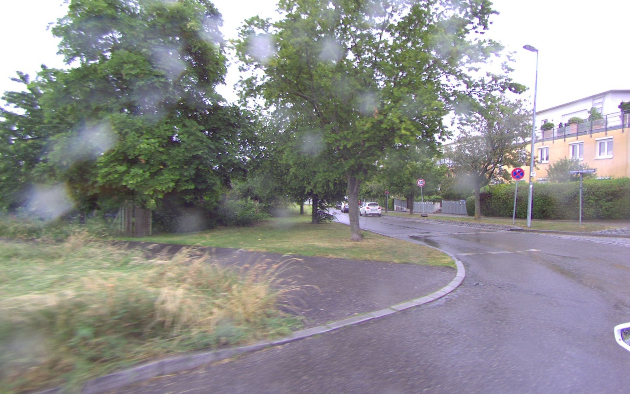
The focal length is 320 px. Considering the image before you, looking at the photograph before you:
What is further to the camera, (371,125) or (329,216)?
(329,216)

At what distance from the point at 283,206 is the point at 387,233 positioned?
1881 centimetres

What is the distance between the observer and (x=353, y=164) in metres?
9.16

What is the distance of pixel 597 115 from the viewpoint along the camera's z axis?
82.1 ft

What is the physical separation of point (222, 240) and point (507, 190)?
20.6 metres

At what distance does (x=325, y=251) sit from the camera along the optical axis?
28.0 ft

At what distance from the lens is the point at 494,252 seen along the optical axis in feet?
29.7

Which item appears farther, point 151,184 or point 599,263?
point 151,184

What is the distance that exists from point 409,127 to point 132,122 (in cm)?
999

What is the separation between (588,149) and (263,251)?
88.3 feet

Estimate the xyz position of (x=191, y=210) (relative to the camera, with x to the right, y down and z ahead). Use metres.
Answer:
(-6.08, 0.54, 15.64)

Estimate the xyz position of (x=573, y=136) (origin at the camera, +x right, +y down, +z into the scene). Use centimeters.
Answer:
(1998, -473, 2518)

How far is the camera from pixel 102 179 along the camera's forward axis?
457 inches

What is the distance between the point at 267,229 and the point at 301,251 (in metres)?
7.67

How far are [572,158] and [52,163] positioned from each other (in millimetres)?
29348

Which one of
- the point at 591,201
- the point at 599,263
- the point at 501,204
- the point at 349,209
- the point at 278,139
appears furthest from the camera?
the point at 501,204

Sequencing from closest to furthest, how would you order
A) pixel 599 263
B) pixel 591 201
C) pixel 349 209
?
pixel 599 263 < pixel 349 209 < pixel 591 201

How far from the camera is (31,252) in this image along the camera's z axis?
7.38 m

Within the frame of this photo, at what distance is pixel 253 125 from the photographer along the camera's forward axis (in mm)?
16340

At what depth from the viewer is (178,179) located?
1262cm

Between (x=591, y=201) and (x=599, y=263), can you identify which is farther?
(x=591, y=201)

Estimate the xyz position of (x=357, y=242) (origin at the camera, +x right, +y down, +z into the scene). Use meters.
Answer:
(1.24, 1.29, 9.99)

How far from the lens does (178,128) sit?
12.9 m
